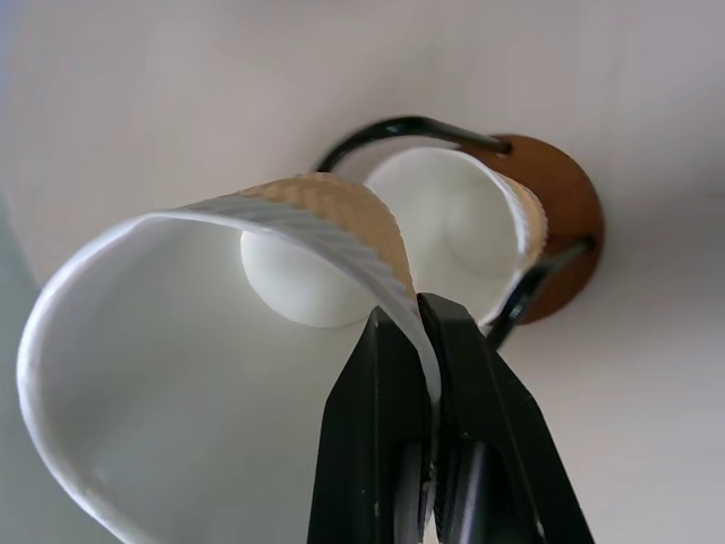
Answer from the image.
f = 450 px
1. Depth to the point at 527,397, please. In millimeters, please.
Around 66 millimeters.
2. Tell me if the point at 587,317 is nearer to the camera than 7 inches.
No.
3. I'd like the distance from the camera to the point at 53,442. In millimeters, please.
Around 73 millimeters.
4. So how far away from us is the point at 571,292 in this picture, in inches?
Around 9.0 inches.
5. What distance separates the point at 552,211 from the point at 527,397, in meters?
Around 0.185 meters.
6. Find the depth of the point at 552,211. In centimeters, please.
Around 22.8 centimeters.
